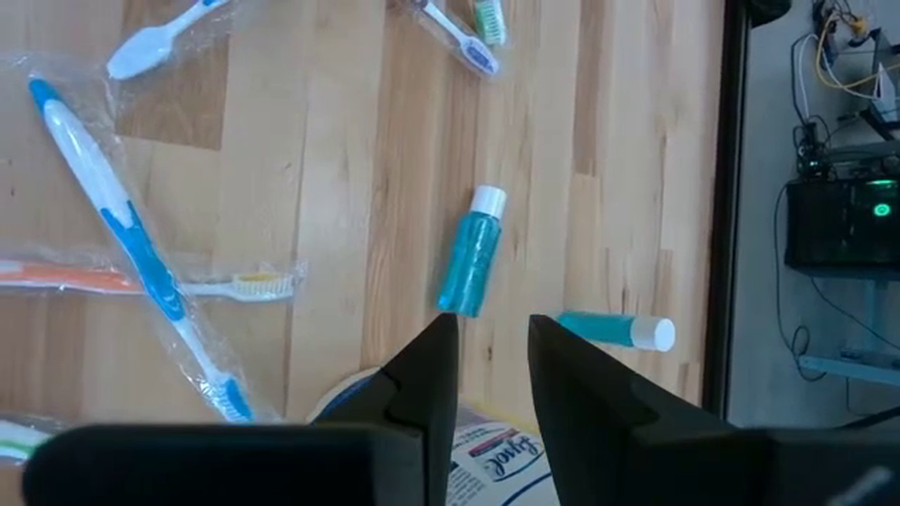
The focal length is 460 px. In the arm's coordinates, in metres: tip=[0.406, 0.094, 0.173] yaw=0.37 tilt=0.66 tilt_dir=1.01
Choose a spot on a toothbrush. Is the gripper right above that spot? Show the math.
Toothbrush: at (82, 153)
Going straight down, the gripper lands at: (299, 290)
Offset right in the image ≈ -0.099 m
Offset up in the image ≈ 0.064 m
Image right, in the arm's axes = (cos(yaw), sin(yaw)) = (cos(0.37), sin(0.37)) = (0.932, 0.362)
Image up, in the arm's axes = (-sin(yaw), cos(yaw)) = (-0.362, 0.932)
Move = offset right × image right + offset up × image up = -0.099 × (0.932, 0.362) + 0.064 × (-0.362, 0.932) = (-0.115, 0.024) m
New position = tip + move = (0.406, 0.094) + (-0.115, 0.024) = (0.291, 0.118) m
Distance to move = √((-0.115)² + 0.024²) = 0.117 m
Lined up (within 0.02 m)? 0.117 ≥ 0.02, so no
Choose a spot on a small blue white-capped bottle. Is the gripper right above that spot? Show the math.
Small blue white-capped bottle: at (644, 332)
Going straight down, the gripper lands at: (299, 290)
Offset right in the image ≈ 0.210 m
Offset up in the image ≈ -0.032 m
Image right, in the arm's axes = (cos(yaw), sin(yaw)) = (cos(0.37), sin(0.37)) = (0.932, 0.362)
Image up, in the arm's axes = (-sin(yaw), cos(yaw)) = (-0.362, 0.932)
Move = offset right × image right + offset up × image up = 0.210 × (0.932, 0.362) + (-0.032) × (-0.362, 0.932) = (0.207, 0.046) m
New position = tip + move = (0.406, 0.094) + (0.207, 0.046) = (0.613, 0.140) m
Distance to move = √(0.207² + 0.046²) = 0.212 m
Lined up (within 0.02 m)? 0.212 ≥ 0.02, so no
